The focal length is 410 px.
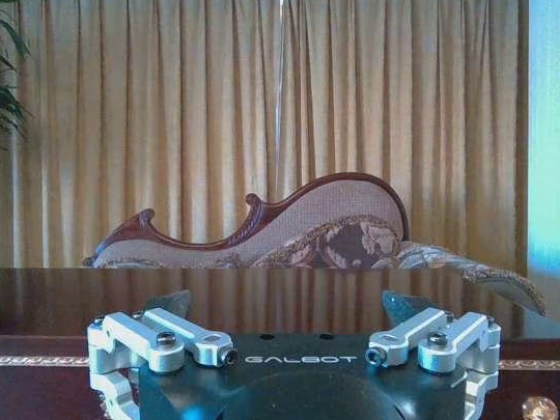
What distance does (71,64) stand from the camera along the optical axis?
8.526 feet

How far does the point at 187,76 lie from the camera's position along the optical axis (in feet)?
8.574

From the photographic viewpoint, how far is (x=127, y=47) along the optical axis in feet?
8.537

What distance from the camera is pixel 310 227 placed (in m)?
2.040

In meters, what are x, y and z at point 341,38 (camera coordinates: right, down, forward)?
(0.403, -1.123, 2.648)

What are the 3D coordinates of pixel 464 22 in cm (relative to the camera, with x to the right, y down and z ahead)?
(119.4, -122.2, 263.8)

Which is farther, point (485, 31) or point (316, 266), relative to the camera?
point (485, 31)

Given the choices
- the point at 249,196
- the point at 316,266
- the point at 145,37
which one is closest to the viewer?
the point at 316,266

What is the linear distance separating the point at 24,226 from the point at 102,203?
541 mm

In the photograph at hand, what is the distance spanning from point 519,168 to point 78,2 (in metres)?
3.057

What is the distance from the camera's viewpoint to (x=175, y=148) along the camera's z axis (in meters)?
2.624

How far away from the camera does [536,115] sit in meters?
2.174

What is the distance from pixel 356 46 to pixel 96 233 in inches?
83.37

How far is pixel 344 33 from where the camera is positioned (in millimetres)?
2647

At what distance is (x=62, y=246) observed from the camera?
265.9 centimetres

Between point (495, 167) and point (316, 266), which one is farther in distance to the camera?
point (495, 167)

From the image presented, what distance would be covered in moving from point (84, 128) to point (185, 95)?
0.702 m

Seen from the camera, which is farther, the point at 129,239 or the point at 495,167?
the point at 495,167

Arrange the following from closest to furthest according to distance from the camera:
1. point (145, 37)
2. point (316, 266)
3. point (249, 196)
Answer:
point (316, 266) → point (249, 196) → point (145, 37)

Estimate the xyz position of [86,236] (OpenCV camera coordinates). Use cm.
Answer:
(-129.4, 18.0, 266.8)

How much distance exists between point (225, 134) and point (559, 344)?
7.616ft

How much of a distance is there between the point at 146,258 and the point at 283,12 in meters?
1.777

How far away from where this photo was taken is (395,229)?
6.809 feet
